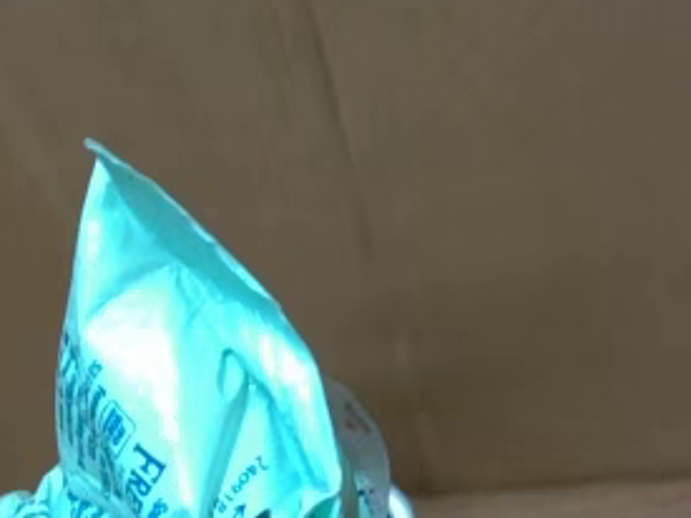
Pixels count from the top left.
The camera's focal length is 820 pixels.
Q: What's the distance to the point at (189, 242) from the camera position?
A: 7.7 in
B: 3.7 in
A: B
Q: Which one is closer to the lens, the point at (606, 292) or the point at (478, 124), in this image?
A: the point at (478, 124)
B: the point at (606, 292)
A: A
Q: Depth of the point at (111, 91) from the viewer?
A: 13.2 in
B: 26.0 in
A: A
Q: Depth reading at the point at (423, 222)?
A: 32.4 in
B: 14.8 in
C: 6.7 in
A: B
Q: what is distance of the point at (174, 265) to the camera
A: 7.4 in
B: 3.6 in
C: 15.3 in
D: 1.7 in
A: B
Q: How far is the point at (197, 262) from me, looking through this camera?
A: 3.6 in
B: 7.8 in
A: A
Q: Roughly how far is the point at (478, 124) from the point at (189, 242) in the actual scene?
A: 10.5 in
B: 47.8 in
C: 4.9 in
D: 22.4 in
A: A
